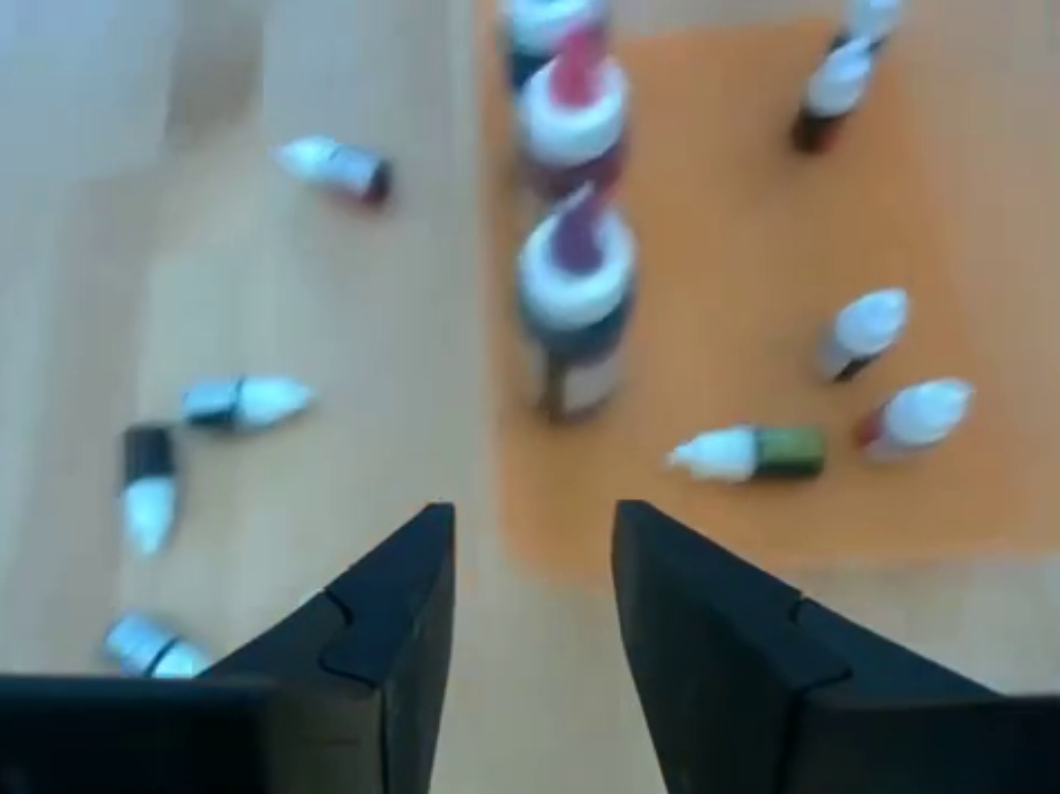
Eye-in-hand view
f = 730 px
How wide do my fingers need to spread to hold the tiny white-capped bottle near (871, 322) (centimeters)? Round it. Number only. 2
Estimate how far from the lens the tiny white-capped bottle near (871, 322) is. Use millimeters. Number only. 230
